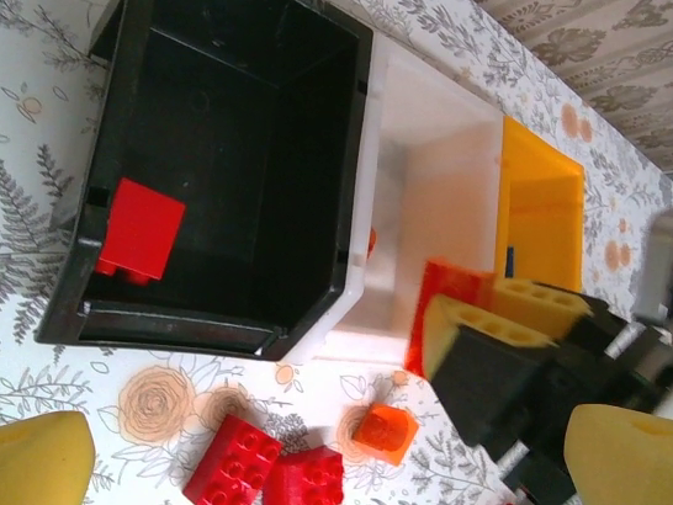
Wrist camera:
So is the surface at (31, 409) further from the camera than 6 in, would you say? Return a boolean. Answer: true
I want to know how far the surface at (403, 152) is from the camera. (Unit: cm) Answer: It's 37.5 cm away.
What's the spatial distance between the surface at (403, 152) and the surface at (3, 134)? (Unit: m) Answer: It's about 0.263 m.
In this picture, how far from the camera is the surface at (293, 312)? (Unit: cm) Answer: It's about 24.5 cm away.
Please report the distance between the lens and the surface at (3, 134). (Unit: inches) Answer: It's roughly 8.3 in from the lens.
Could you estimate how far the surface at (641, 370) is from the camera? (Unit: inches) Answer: Somewhere near 7.4 in.
